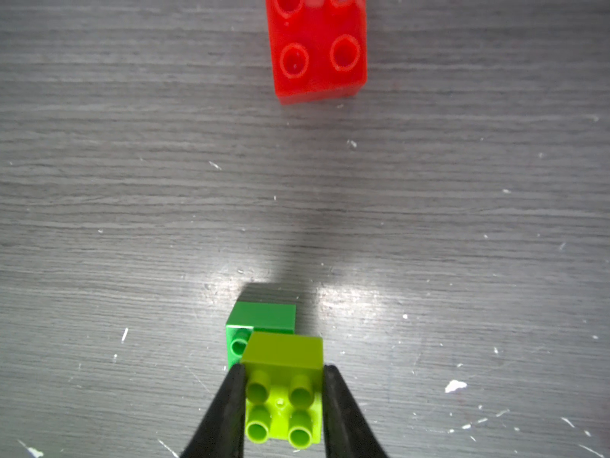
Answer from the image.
I want to know how far the yellow-green lego brick at pixel [282, 395] is from the green brick at pixel [255, 321]. Round it.

approximately 3 centimeters

The yellow-green lego brick at pixel [282, 395]: less than 5 centimeters from camera?

no

Estimate how far from the lens point [415, 186] is. Round it.

approximately 11 centimeters

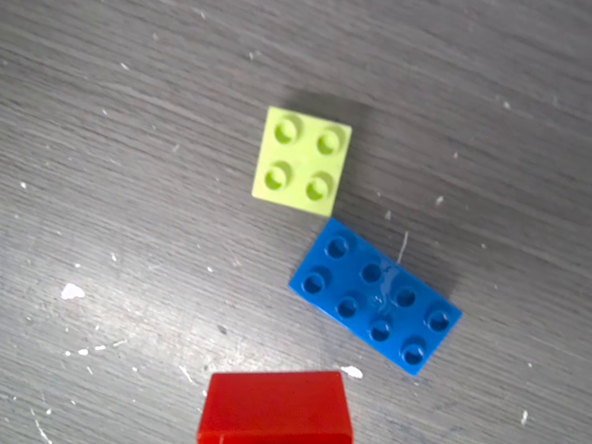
I want to know how far the longer blue brick at pixel [376, 296] is from the red brick at pixel [274, 422]. Round it.

approximately 9 centimeters

Point [163, 22]: less than 32 centimeters from camera?

yes

Estimate how far from the lens the red brick at pixel [274, 422] is. Round it.

approximately 7 centimeters

